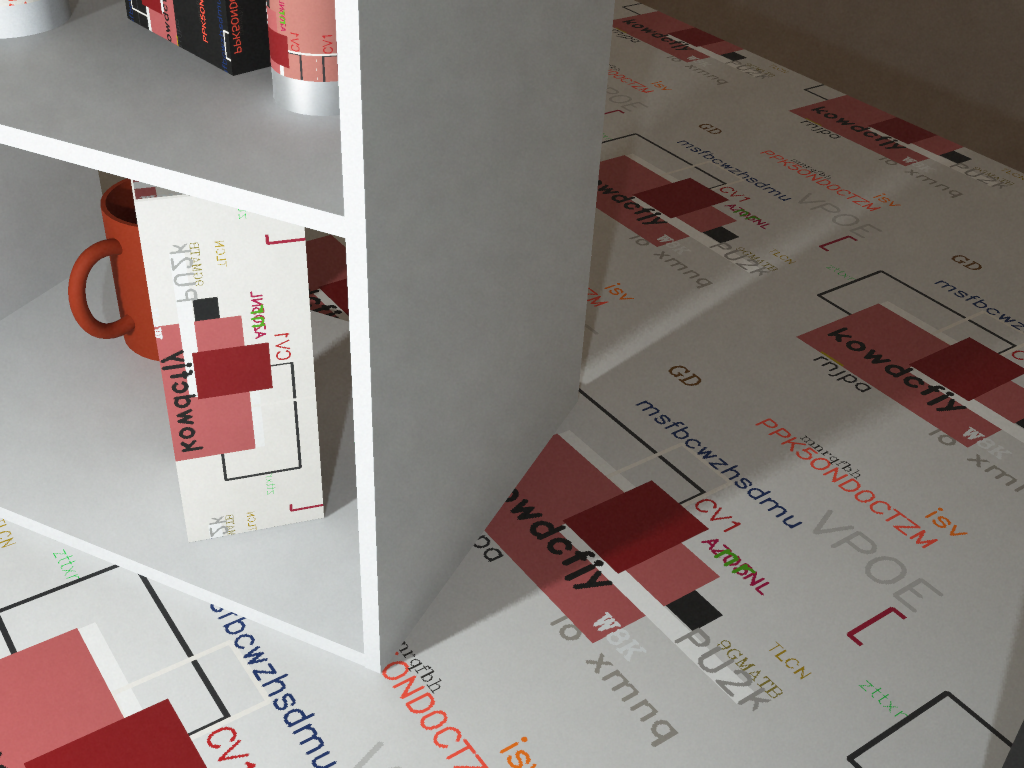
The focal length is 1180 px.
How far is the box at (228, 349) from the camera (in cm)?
55.2
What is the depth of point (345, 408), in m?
0.721
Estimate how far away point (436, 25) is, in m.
0.432
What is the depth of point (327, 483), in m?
0.663
